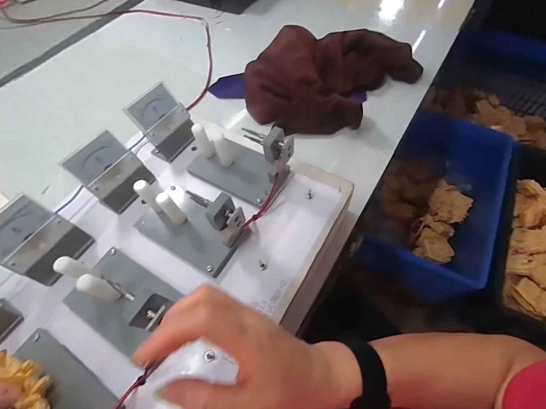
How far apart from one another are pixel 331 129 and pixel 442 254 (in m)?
0.607

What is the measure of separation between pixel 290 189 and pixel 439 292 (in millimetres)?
637

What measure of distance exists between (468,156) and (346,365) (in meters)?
0.946

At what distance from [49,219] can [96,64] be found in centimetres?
51.2

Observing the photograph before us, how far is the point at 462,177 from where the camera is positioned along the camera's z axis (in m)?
0.916

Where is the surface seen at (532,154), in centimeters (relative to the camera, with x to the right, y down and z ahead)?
(72.7, -14.0, 74.5)

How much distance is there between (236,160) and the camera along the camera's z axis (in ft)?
1.196

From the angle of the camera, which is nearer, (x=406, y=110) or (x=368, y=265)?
(x=406, y=110)

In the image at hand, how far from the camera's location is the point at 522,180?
0.789 m

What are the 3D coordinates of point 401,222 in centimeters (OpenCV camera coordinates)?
(43.2, 5.9, 91.3)

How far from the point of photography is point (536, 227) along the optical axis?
748 millimetres

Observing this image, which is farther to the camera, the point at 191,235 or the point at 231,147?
the point at 231,147

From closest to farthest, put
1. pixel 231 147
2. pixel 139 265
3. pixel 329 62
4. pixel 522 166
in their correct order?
1. pixel 139 265
2. pixel 231 147
3. pixel 329 62
4. pixel 522 166

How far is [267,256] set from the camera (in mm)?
309

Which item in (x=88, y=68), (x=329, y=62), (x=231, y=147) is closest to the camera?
(x=231, y=147)

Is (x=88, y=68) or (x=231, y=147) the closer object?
(x=231, y=147)

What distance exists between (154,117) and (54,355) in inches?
10.73

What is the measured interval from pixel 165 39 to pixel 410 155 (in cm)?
87.7

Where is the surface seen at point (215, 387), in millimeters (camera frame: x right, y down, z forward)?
(-36, 116, 178)

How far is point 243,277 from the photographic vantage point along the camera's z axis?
30.0 centimetres

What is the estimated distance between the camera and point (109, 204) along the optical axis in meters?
0.342

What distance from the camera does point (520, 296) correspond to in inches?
25.75

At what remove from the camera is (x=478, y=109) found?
1269 millimetres
